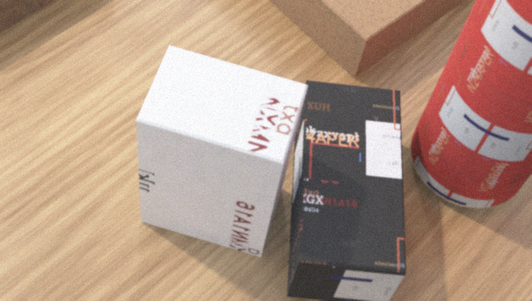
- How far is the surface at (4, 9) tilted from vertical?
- 0°
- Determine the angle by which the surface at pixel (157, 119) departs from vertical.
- 90°
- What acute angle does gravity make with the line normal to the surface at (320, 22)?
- 90°
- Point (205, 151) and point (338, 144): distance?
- 2.7 inches
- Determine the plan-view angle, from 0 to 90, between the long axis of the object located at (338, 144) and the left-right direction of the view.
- 87°
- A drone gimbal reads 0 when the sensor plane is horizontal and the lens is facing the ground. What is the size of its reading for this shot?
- 32°
